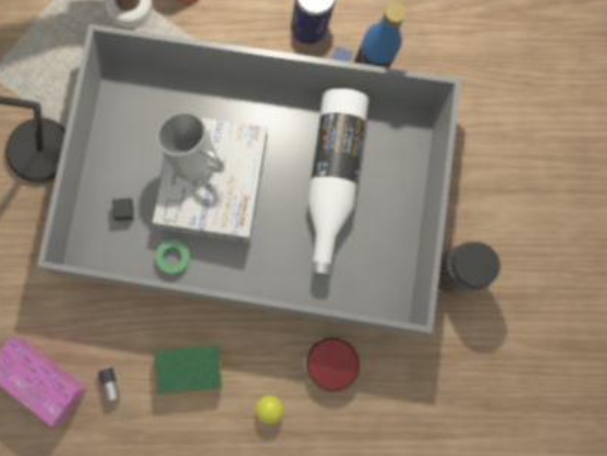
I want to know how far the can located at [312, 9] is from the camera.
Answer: 117.5 cm
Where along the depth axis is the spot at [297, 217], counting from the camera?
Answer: 123.4 cm
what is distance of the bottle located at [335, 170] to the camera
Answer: 117.6 cm
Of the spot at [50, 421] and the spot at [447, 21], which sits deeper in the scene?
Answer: the spot at [447, 21]
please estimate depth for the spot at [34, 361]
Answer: 108.2 cm
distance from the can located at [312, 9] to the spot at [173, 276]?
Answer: 49.0 cm
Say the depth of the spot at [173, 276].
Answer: 119.6 cm
